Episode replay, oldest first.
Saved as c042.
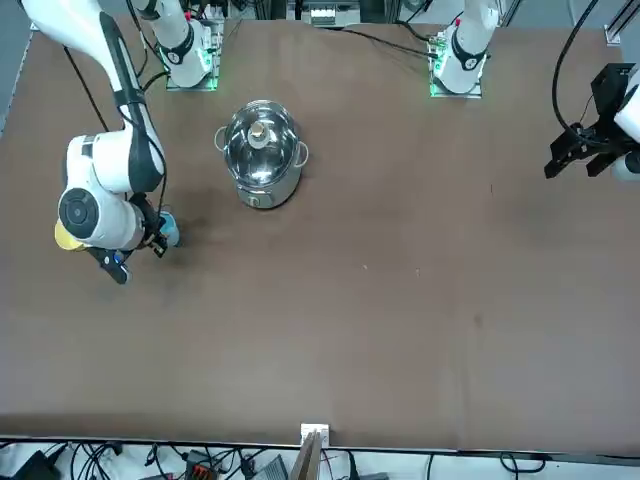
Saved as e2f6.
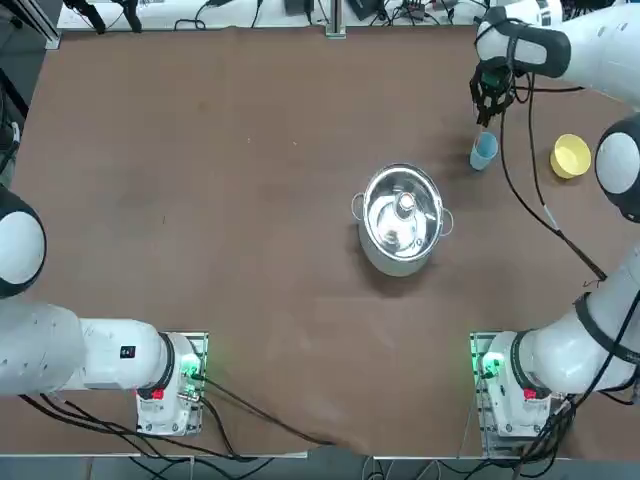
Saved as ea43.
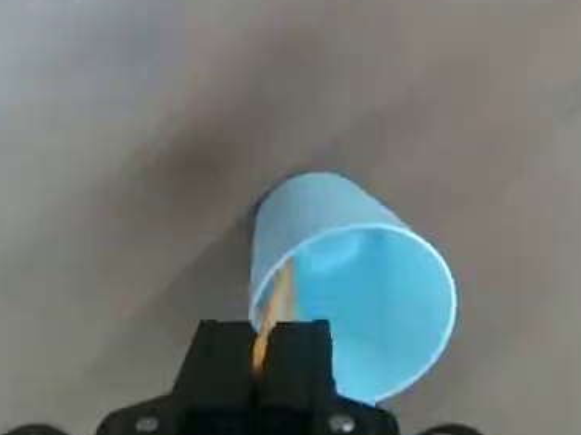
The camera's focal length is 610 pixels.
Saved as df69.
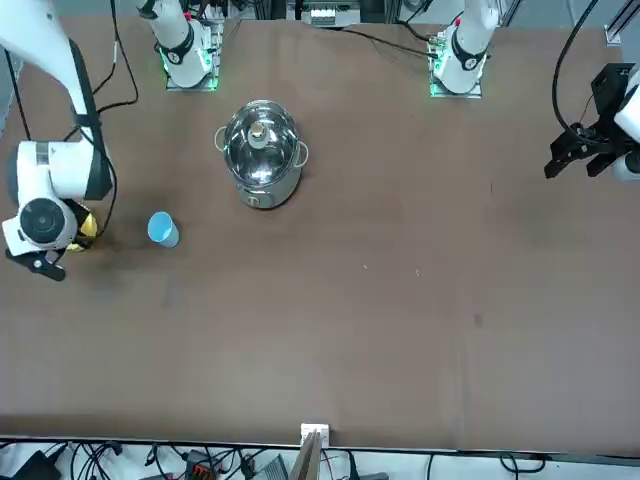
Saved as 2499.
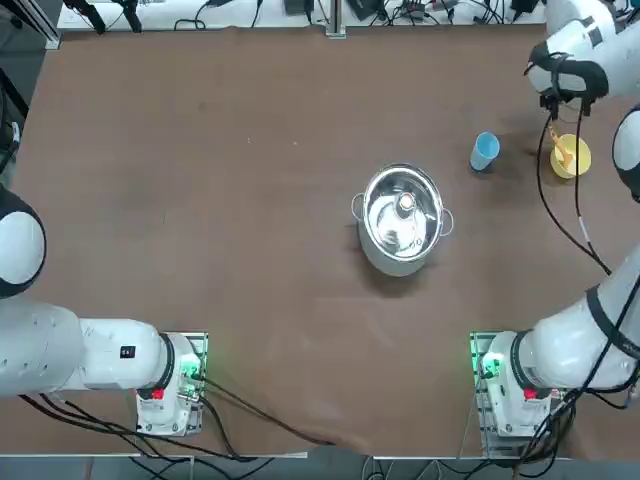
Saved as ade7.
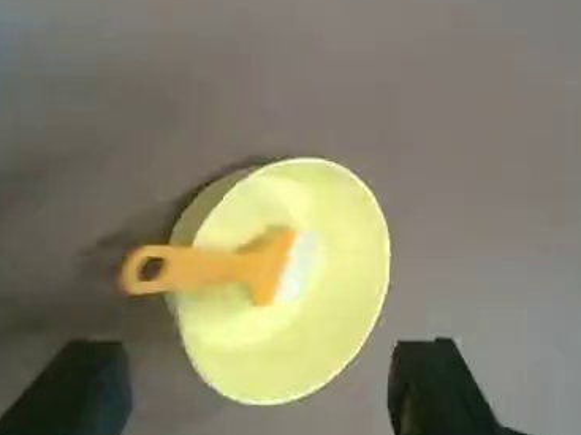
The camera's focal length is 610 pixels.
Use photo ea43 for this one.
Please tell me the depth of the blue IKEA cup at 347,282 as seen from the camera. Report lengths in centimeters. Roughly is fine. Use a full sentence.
The depth of the blue IKEA cup at 347,282 is 29 cm.
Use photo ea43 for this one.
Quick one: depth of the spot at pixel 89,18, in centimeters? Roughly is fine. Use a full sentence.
The depth of the spot at pixel 89,18 is 24 cm.
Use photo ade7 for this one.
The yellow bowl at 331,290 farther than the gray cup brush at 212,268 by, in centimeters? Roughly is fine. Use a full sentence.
Subtracting the depth of the gray cup brush at 212,268 from that of the yellow bowl at 331,290 gives 7 cm.
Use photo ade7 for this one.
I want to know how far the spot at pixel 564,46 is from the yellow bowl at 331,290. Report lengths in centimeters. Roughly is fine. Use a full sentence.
A straight line from the spot at pixel 564,46 to the yellow bowl at 331,290 would be 28 cm long.
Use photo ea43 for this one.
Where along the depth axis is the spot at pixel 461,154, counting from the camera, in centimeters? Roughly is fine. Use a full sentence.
By my estimate, the spot at pixel 461,154 is 30 cm from the camera.
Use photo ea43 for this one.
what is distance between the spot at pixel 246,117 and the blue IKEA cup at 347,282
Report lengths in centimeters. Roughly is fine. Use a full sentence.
Going straight from the spot at pixel 246,117 to the blue IKEA cup at 347,282 covers 9 cm.
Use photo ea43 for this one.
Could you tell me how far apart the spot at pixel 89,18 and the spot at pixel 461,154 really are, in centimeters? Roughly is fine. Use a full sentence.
The direct distance between the spot at pixel 89,18 and the spot at pixel 461,154 works out to 18 cm.
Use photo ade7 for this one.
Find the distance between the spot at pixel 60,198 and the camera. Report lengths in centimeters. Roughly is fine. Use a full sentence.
The depth of the spot at pixel 60,198 is 27 cm.
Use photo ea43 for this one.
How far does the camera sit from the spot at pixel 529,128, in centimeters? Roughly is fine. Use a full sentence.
Along the camera's viewing axis, the spot at pixel 529,128 is 31 cm out.
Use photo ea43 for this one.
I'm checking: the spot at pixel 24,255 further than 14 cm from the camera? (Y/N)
Y
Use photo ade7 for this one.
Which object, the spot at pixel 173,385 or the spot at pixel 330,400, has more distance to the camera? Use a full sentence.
Comparing the spot at pixel 173,385 with the spot at pixel 330,400, the object at greater depth is the spot at pixel 330,400.
